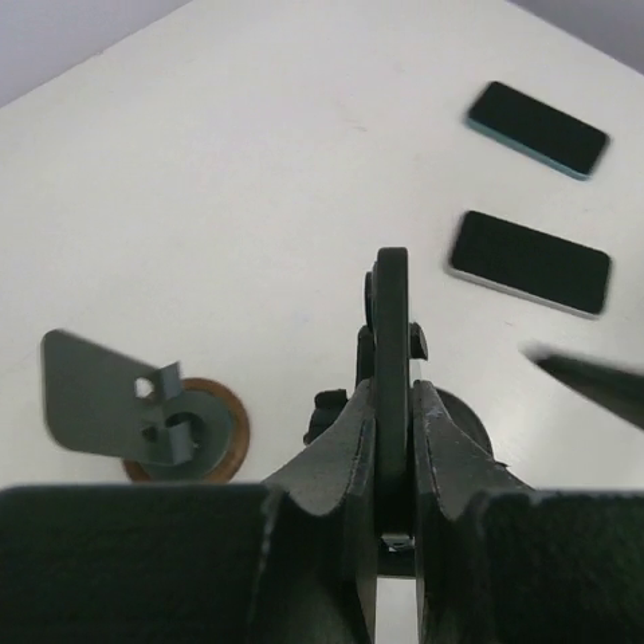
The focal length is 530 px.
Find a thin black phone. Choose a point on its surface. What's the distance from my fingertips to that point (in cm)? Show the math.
Where the fingertips would meet: pixel (396, 391), depth: about 14.9 cm
Thin black phone: pixel (502, 255), depth: about 46.4 cm
Forward = object depth - fingertip depth = 46.4 - 14.9 = 31.5 cm
Right of the fingertips: about 8.9 cm
Down from the fingertips: about -8.3 cm
Total distance = sqrt(forward^2 + right^2 + down^2) = sqrt(31.5^2 + 8.9^2 + (-8.3)^2) = 33.8 cm
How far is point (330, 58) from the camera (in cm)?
56.5
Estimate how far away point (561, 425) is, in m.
0.411
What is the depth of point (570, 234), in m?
0.485
